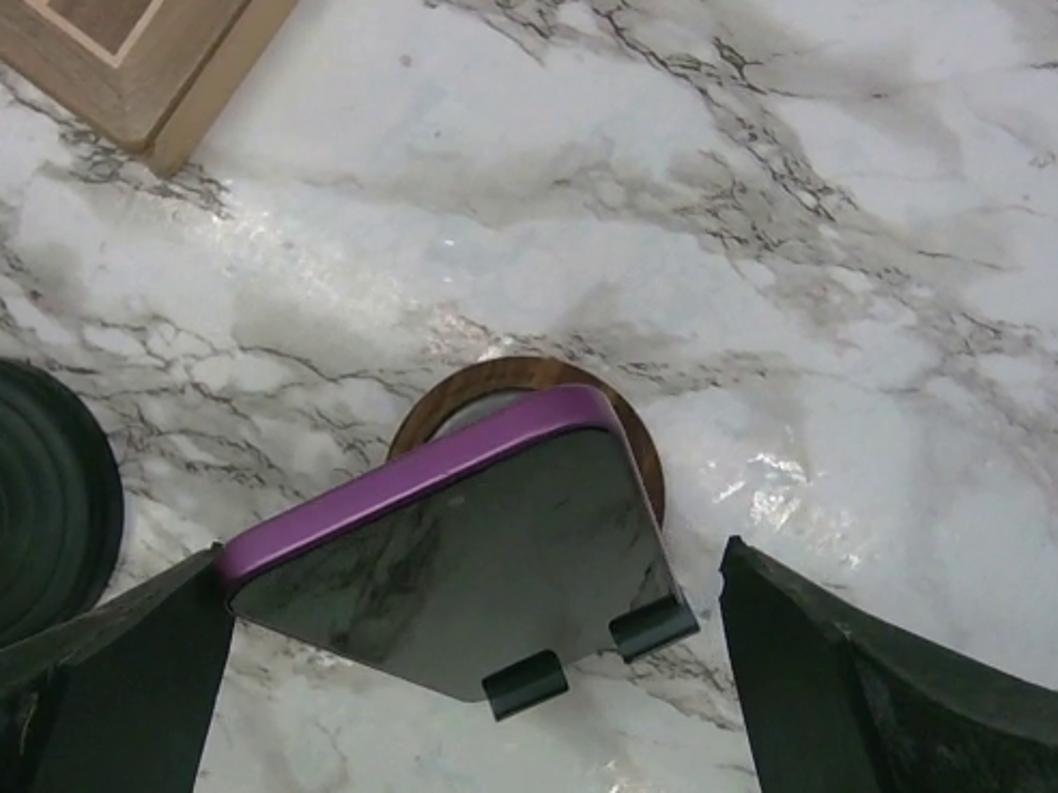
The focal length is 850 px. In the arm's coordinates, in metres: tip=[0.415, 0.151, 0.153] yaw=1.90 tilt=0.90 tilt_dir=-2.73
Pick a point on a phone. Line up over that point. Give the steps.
Phone: at (497, 557)
Spot straight below the gripper: (480, 564)
Error right in the image ≈ 0.002 m
Error up in the image ≈ 0.000 m
Image right, in the arm's axes = (cos(yaw), sin(yaw)) = (cos(1.90), sin(1.90)) = (-0.323, 0.946)
Image up, in the arm's axes = (-sin(yaw), cos(yaw)) = (-0.946, -0.323)
Move = error right * image right + error up * image up = 0.002 * (-0.323, 0.946) + 0.000 * (-0.946, -0.323) = (-0.001, 0.002) m
New position = tip + move = (0.415, 0.151) + (-0.001, 0.002) = (0.414, 0.153) m
Length of the move = sqrt((-0.001)^2 + 0.002^2) = 0.002 m
Lined up already (within 0.02 m)? 0.002 < 0.02, so yes
